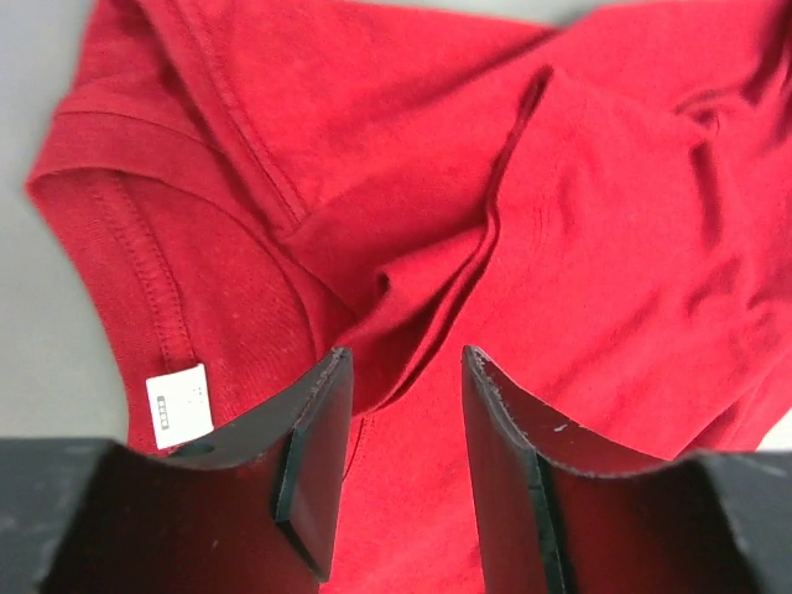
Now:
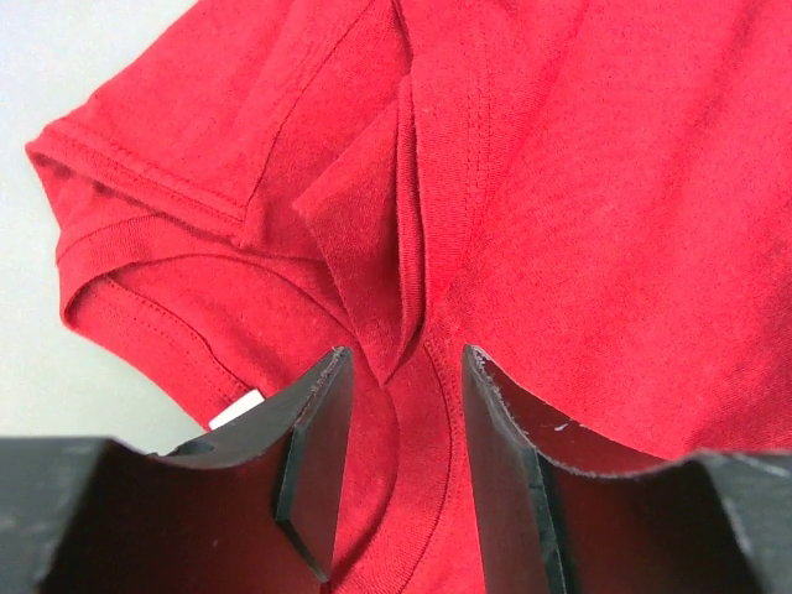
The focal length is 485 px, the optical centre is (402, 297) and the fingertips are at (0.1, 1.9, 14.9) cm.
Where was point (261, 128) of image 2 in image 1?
[363, 160]
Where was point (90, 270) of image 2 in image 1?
[107, 156]
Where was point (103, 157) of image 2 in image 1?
[202, 64]
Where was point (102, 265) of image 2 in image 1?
[123, 160]
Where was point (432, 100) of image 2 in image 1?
[502, 257]
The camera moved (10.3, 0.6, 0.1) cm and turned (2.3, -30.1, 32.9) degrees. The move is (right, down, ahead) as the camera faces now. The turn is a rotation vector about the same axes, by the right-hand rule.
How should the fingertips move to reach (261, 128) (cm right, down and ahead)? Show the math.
In image 1: (363, 160)
Lens distortion: small
With the camera's turn undone = (363, 160) rotated by (-2.3, 30.1, -32.9) degrees = (546, 143)
Disparity in x = 546 - 261 = 285 px
Pixels from centre = 546 - 402 = 144 px
Depth = (focal length · move right - pixels from centre · move ahead) / disparity = (485 · 10.3 - 144 · 0.1) / 285 = (4995.5 - 14.4) / 285 = 4981.1 / 285 = 17.5 cm
Right of the camera = (x - centre x) · depth / focal length = (261 - 402) · 17.5 / 485 = -5.1 cm
Down from the camera = (y - centre y) · depth / focal length = (128 - 297) · 17.5 / 485 = -6.1 cm
Offset = (right, down, depth) - fingertips = (-5.1, -6.1, 17.5) - (0.1, 1.9, 14.9) = (-5.2, -8.0, 2.6) cm
Would closing now pinch that exact spot? no
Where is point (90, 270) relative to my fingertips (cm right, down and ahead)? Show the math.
In image 1: (107, 156)
Lens distortion: small
With the camera's turn undone = (107, 156) rotated by (-2.3, 30.1, -32.9) degrees = (363, 284)
Disparity in x = 363 - 90 = 273 px
Pixels from centre = 363 - 402 = -39 px
Depth = (focal length · move right - pixels from centre · move ahead) / disparity = (485 · 10.3 - (-39) · 0.1) / 273 = (4995.5 - (-3.9)) / 273 = 4999.4 / 273 = 18.3 cm
Right of the camera = (x - centre x) · depth / focal length = (90 - 402) · 18.3 / 485 = -11.8 cm
Down from the camera = (y - centre y) · depth / focal length = (270 - 297) · 18.3 / 485 = -1.0 cm
Offset = (right, down, depth) - fingertips = (-11.8, -1.0, 18.3) - (0.1, 1.9, 14.9) = (-11.9, -2.9, 3.4) cm
Would closing now pinch that exact spot? no
